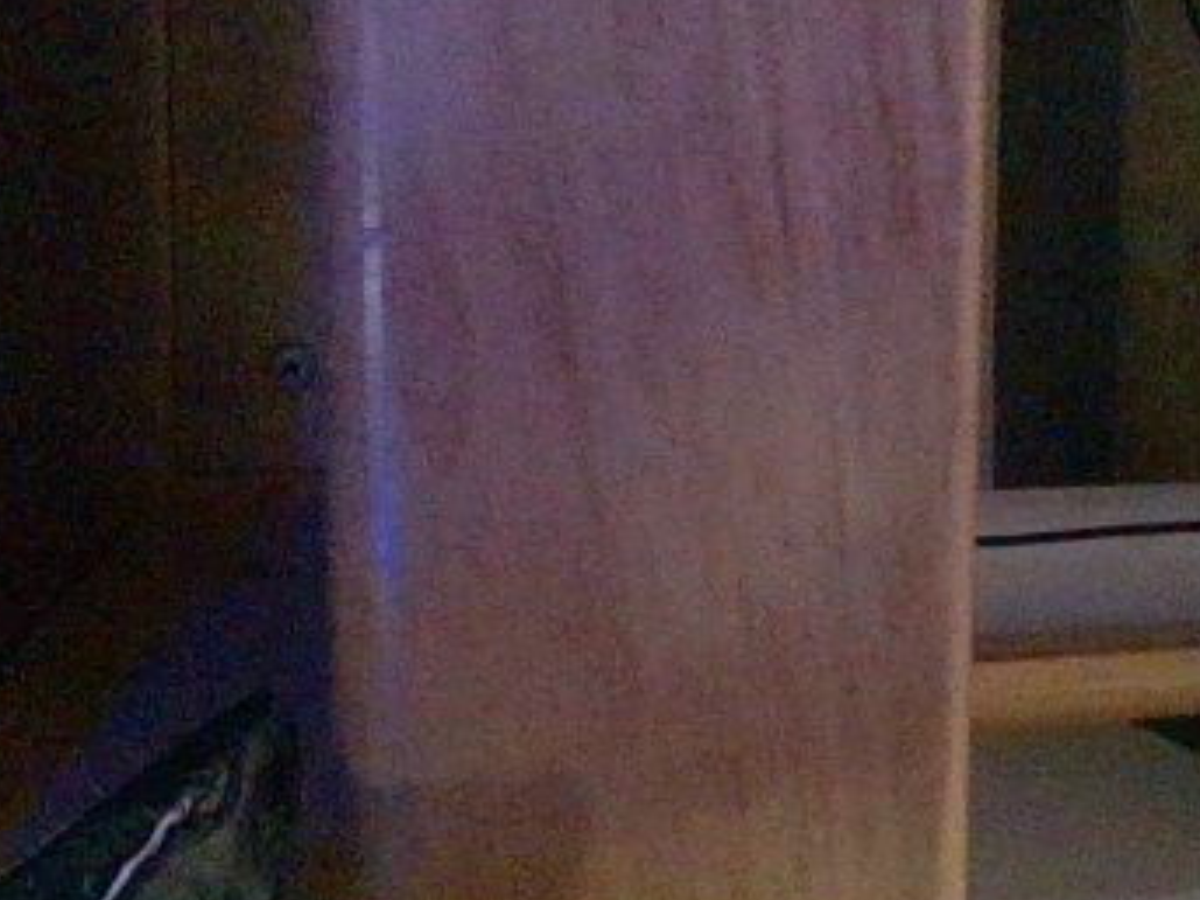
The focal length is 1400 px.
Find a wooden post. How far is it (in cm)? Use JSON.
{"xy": [641, 404], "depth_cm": 8.7}
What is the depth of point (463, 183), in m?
0.084
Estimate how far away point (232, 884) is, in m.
0.091
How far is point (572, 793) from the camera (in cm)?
8.9
